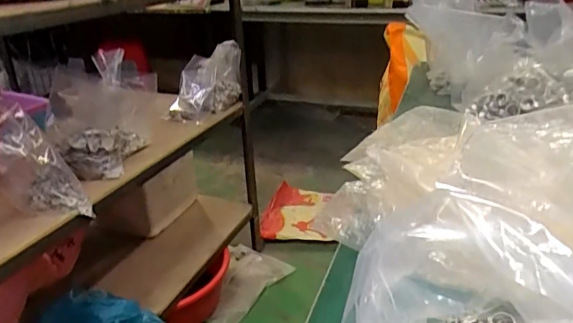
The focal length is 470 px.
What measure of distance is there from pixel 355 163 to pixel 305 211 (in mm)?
1183

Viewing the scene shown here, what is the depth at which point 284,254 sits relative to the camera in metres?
1.710

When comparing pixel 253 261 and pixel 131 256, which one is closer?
pixel 131 256

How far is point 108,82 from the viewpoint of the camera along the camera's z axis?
61.94 inches

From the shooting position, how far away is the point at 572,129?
2.037ft

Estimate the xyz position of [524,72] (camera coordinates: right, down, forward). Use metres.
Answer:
(0.394, -0.147, 0.787)

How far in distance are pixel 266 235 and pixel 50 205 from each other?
98.4 centimetres

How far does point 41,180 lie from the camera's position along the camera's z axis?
37.82 inches

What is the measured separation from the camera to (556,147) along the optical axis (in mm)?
593

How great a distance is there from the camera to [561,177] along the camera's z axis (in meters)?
0.507

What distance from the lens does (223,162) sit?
2.377 m

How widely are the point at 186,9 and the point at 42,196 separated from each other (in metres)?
1.626

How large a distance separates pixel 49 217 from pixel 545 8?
3.067 feet

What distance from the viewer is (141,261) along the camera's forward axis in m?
1.432

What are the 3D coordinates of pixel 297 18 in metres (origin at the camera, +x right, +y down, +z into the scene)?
(0.041, -0.524, 1.745)

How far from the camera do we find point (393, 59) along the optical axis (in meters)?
1.410

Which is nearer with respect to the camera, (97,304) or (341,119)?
(97,304)

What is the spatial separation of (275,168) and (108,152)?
139.4 cm

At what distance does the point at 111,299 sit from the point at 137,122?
1.446 feet

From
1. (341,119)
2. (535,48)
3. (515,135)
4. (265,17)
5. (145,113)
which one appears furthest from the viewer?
(341,119)

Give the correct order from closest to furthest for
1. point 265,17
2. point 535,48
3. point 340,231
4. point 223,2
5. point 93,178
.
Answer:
point 340,231 < point 535,48 < point 93,178 < point 265,17 < point 223,2

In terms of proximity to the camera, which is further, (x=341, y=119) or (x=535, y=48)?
(x=341, y=119)

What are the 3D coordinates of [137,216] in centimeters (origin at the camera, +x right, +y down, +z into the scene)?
(-47.3, 17.5, 150.8)
